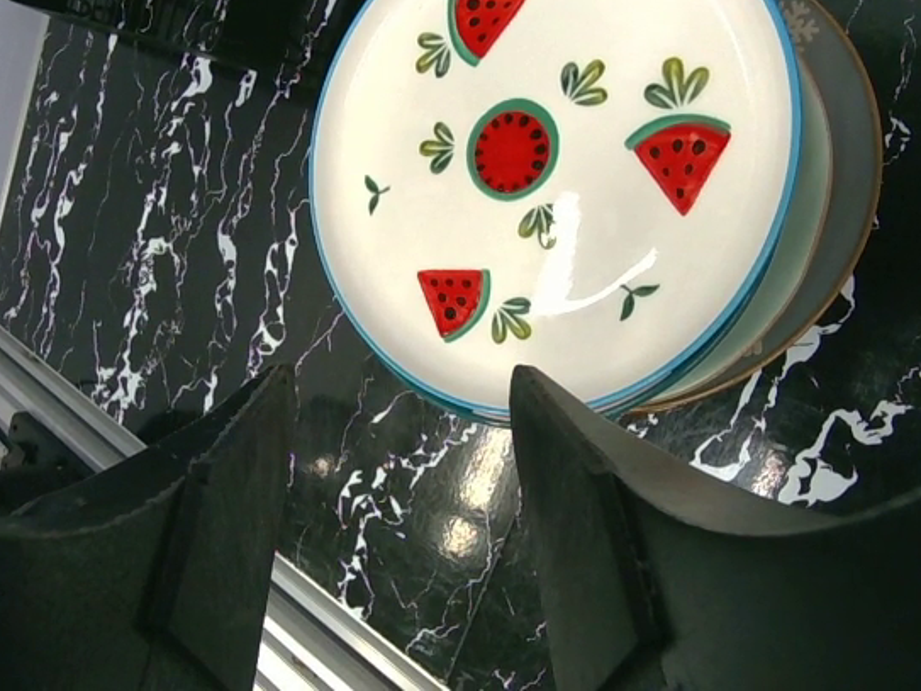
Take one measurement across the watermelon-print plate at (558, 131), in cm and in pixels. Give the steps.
Actual span ~ 20.2 cm
Opposite edges: (311, 166), (800, 131)
Span in the image = sqrt((800 - 311)**2 + (166 - 131)**2) = 490 px
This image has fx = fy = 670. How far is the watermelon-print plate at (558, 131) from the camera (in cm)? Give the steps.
Distance from the camera = focal length * actual span / span in the image = 670 * 20.2 / 490 = 27.6 cm
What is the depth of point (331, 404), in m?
0.430
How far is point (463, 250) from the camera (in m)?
0.289
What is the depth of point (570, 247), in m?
0.262
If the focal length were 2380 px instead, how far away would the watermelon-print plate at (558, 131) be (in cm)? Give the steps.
Distance from the camera = focal length * actual span / span in the image = 2380 * 20.2 / 490 = 98.1 cm
